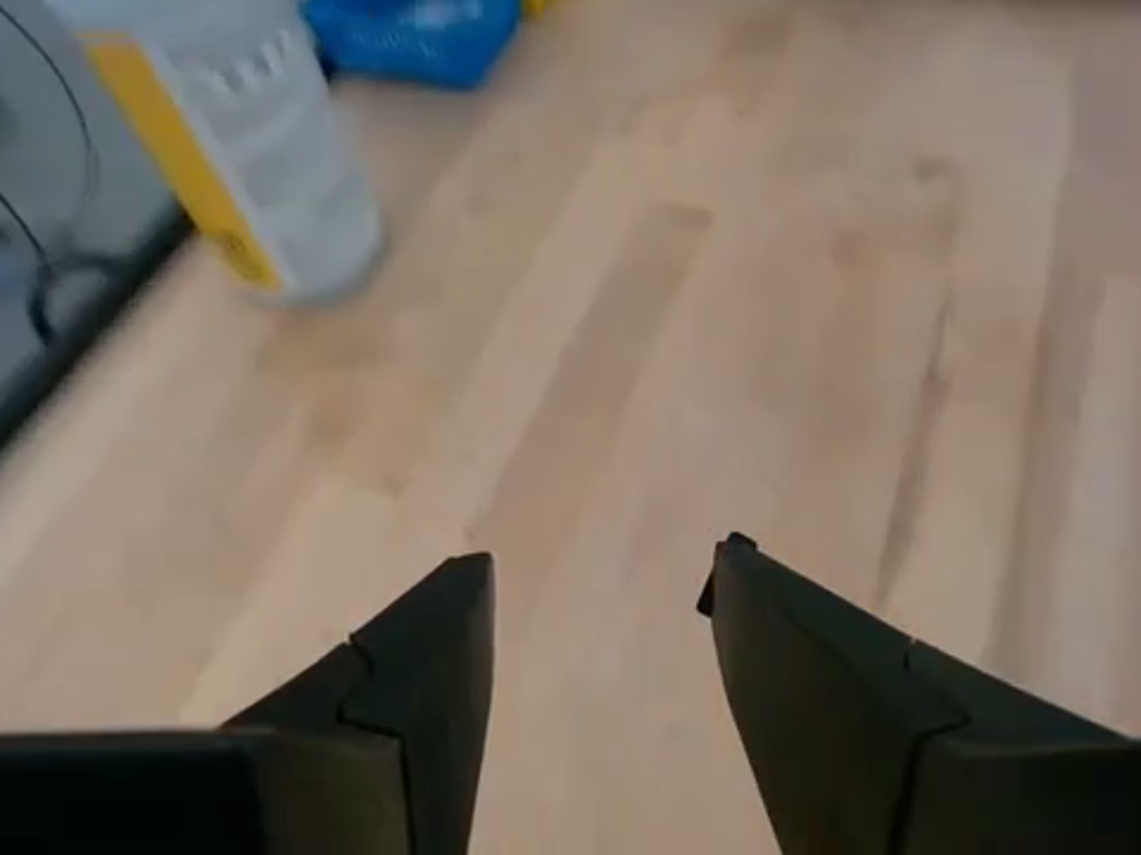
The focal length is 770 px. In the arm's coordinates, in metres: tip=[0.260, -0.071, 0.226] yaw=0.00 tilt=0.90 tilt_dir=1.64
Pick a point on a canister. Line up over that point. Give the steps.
Canister: at (272, 143)
Where the gripper would land: (604, 785)
Gap right in the picture ≈ -0.160 m
Gap up in the picture ≈ 0.305 m
Picture right, in the arm's axes = (cos(yaw), sin(yaw)) = (cos(0.00), sin(0.00)) = (1.000, 0.000)
Picture up, in the arm's axes = (-sin(yaw), cos(yaw)) = (0.000, 1.000)
Move = gap right * picture right + gap up * picture up = -0.160 * (1.000, 0.000) + 0.305 * (0.000, 1.000) = (-0.160, 0.305) m
New position = tip + move = (0.260, -0.071) + (-0.160, 0.305) = (0.100, 0.234) m
Length of the move = sqrt((-0.160)^2 + 0.305^2) = 0.344 m
Lined up already (within 0.02 m)? 0.344 >= 0.02, so no
